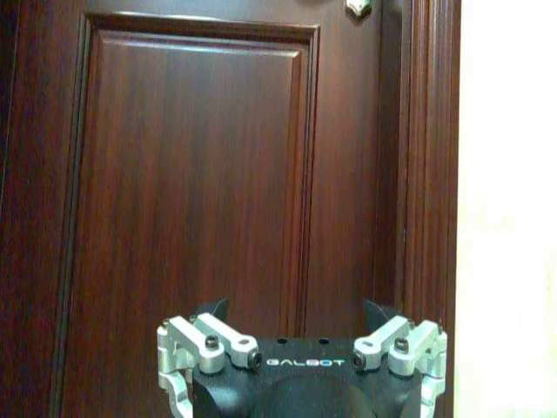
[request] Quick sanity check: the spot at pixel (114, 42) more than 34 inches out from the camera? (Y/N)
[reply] N
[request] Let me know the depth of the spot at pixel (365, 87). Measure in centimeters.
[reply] About 51.9 centimeters.
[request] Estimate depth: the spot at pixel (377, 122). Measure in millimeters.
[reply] The depth is 514 millimeters.
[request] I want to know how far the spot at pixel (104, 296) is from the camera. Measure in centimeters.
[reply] Its depth is about 50.2 centimeters.
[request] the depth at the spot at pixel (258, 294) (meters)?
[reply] It's roughly 0.502 meters from the lens.
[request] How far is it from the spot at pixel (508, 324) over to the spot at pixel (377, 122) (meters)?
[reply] 0.305 meters or so.
